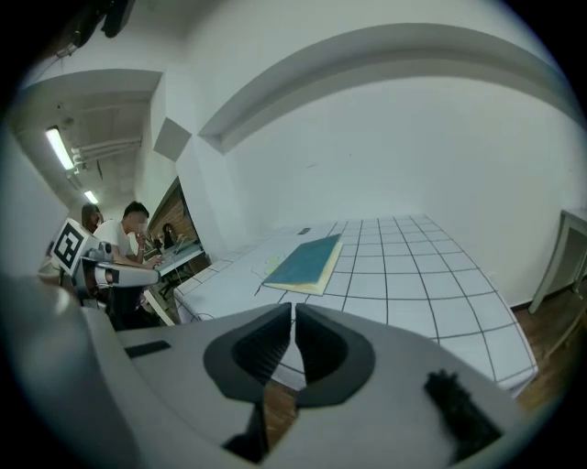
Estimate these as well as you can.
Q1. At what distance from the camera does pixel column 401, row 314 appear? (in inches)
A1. Roughly 6.1 inches

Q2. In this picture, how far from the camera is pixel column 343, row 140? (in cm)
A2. Roughly 50.1 centimetres

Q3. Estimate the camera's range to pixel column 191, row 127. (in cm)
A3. Roughly 61.7 centimetres

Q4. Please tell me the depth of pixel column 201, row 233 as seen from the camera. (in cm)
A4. Roughly 96.8 centimetres

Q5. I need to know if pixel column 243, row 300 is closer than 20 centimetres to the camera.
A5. No

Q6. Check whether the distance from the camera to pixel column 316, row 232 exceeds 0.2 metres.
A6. Yes

